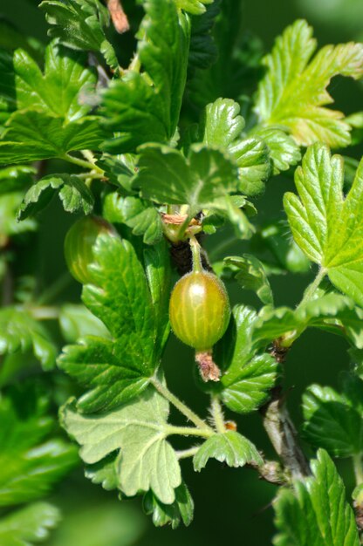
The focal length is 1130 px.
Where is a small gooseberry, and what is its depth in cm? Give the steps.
Location: (84, 245)
Edge pixels: (74, 277), (93, 216)
Apparent size = sqrt((93 - 74)**2 + (277 - 216)**2) = 64 px
Actual size ~ 1.3 cm
Depth = focal length * actual size / apparent size = 1130 * 1.3 / 64 = 23.0 cm
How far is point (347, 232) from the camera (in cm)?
22.4
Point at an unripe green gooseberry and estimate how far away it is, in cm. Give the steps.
Location: (199, 310)
Edge pixels: (199, 270), (200, 351)
Apparent size = sqrt((200 - 199)**2 + (351 - 270)**2) = 81 px
Actual size ~ 1.6 cm
Depth = focal length * actual size / apparent size = 1130 * 1.6 / 81 = 22.3 cm
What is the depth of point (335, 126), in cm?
25.5
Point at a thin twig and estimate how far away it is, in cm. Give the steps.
Location: (284, 435)
Edge pixels: (272, 390), (300, 478)
Apparent size = sqrt((300 - 272)**2 + (478 - 390)**2) = 92 px
Actual size ~ 1.9 cm
Depth = focal length * actual size / apparent size = 1130 * 1.9 / 92 = 23.3 cm
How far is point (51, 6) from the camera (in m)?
0.22
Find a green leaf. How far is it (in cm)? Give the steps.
Location: (125, 327)
Edge pixels: (107, 409), (123, 240)
Apparent size = sqrt((123 - 107)**2 + (409 - 240)**2) = 170 px
Actual size ~ 3.3 cm
Depth = focal length * actual size / apparent size = 1130 * 3.3 / 170 = 21.9 cm
